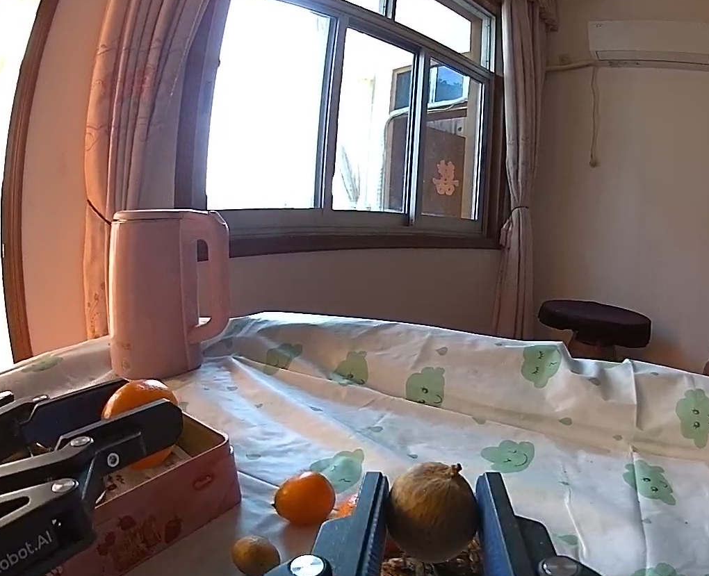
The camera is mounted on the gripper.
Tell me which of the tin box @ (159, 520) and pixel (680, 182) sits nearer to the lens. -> the tin box @ (159, 520)
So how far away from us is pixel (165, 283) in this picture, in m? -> ~0.513 metres
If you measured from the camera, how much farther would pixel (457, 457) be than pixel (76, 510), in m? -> ~0.241 metres
